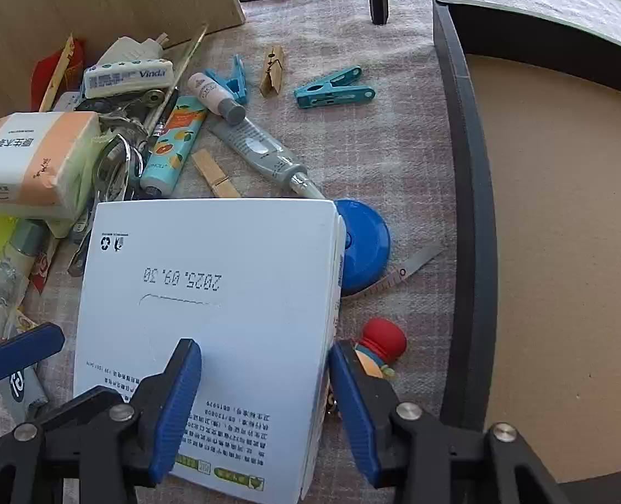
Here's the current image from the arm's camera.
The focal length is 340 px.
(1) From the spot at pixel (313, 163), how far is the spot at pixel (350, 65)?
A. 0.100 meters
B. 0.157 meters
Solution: A.
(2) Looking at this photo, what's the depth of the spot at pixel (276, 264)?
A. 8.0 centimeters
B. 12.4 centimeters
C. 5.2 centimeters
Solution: B.
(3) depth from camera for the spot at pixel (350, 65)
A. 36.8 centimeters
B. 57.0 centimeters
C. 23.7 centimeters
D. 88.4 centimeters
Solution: C.
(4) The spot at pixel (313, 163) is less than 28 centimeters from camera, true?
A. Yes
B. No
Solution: A.
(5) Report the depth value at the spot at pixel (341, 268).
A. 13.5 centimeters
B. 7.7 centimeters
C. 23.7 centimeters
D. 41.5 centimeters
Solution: A.
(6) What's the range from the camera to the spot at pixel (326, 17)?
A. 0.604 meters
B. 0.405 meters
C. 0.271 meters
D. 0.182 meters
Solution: C.
